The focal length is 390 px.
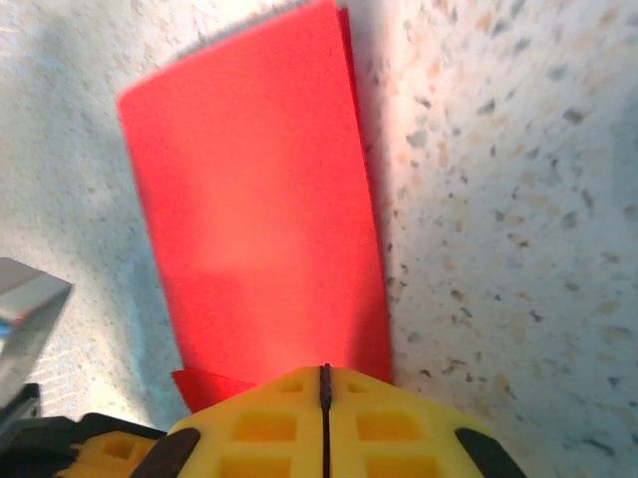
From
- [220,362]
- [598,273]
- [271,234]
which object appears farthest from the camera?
[220,362]

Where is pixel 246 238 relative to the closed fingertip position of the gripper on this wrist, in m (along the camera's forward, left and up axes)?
(0.019, 0.022, 0.036)

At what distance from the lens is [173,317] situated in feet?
0.521

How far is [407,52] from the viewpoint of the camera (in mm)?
79

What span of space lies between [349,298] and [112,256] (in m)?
0.157

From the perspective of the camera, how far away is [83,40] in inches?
7.30

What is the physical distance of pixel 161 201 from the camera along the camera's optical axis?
14.3cm

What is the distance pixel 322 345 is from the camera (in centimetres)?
10.2

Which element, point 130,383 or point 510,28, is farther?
point 130,383

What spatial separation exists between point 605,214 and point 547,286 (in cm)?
1.5

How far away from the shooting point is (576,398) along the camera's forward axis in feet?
0.221

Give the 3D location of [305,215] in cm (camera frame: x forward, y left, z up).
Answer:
(9.8, 0.4, 0.7)

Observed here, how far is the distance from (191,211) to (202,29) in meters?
0.058

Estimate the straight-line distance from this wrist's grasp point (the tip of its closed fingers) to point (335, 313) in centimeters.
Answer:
1.8

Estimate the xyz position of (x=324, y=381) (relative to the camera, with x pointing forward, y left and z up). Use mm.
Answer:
(79, -1, -28)

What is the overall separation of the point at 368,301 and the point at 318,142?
0.040 metres

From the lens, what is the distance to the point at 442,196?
78mm

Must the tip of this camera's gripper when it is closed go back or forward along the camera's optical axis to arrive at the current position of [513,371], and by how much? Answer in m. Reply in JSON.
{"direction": "back", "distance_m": 0.019}

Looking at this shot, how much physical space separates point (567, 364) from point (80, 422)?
165 millimetres

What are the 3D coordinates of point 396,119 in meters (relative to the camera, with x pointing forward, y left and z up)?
(0.082, -0.016, 0.026)

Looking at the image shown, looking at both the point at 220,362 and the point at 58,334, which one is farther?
the point at 58,334

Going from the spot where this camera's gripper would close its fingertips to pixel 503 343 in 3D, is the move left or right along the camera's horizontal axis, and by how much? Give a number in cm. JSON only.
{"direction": "right", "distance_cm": 3.4}

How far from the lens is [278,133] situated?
0.101m

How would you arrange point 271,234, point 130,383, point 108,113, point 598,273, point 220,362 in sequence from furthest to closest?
point 130,383
point 108,113
point 220,362
point 271,234
point 598,273

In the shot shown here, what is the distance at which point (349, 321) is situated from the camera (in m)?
0.096

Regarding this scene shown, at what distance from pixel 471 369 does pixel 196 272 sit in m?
0.092

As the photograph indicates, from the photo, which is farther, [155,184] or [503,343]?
[155,184]
